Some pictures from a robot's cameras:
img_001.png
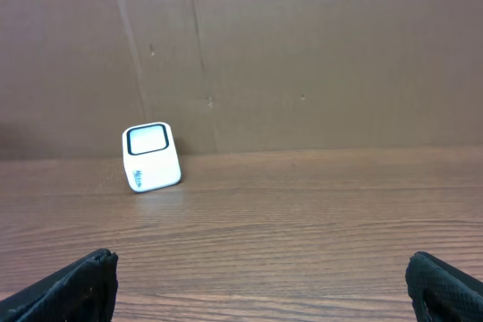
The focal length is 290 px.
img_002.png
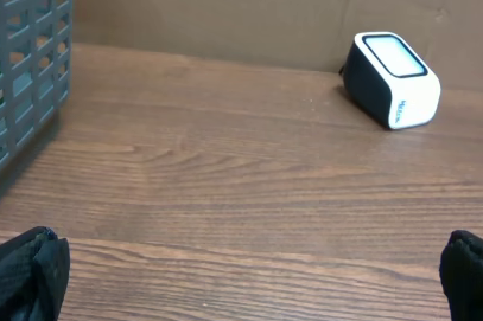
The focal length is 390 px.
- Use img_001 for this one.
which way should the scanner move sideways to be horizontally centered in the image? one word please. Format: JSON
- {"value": "right"}
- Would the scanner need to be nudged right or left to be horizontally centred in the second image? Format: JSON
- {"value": "left"}
